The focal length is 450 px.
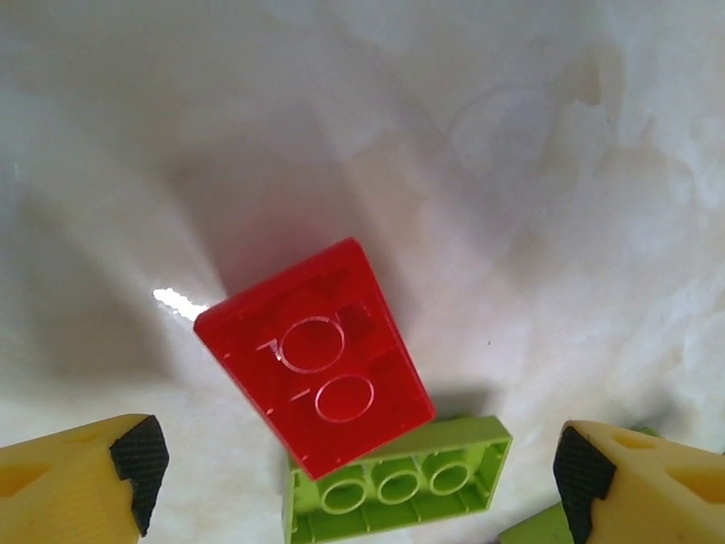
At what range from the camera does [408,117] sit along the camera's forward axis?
0.308ft

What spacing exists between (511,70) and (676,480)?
0.267 feet

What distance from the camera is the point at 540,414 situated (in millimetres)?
150

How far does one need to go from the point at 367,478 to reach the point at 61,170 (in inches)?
4.17

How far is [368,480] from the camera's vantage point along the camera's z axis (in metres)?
0.13

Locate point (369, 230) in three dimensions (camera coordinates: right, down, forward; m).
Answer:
(0.002, -0.009, 0.102)

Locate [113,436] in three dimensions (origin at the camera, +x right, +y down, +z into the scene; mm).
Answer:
(-44, 29, 78)

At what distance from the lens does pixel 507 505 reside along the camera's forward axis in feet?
0.55

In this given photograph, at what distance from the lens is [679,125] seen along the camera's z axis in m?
0.12

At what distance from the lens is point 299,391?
0.09 meters

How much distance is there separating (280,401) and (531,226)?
75mm

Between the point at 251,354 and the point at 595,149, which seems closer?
the point at 251,354

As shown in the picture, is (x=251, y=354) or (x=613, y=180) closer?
(x=251, y=354)

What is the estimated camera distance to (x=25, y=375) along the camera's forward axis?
9.3 centimetres

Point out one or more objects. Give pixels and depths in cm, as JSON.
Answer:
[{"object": "lime green brick", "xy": [397, 489], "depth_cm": 13.0}, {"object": "red brick", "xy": [316, 353], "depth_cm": 8.7}]

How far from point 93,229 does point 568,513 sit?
0.11 metres

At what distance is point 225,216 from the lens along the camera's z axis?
0.09m

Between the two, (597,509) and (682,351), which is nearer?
(597,509)
